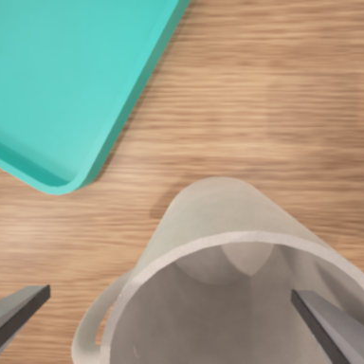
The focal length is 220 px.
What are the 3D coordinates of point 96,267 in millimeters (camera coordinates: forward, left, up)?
(190, 71, -71)

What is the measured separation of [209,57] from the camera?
0.155 meters

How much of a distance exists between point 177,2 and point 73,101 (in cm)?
9.7

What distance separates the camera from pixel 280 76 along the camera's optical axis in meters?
0.153

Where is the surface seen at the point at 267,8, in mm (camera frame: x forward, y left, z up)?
(147, -59, 118)

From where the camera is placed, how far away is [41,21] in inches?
6.28

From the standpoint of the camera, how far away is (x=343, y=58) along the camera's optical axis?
14.7cm

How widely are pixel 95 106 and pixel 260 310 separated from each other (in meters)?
0.180

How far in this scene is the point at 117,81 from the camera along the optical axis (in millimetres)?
161

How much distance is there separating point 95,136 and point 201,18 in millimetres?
112

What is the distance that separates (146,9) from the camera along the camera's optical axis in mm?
152

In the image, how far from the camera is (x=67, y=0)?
0.511ft

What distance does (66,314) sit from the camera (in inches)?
7.86

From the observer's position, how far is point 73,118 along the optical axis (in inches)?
6.62

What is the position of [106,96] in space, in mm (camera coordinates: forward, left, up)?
(163, 54, 62)

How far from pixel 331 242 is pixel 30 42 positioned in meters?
0.269

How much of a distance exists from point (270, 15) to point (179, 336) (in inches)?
8.22
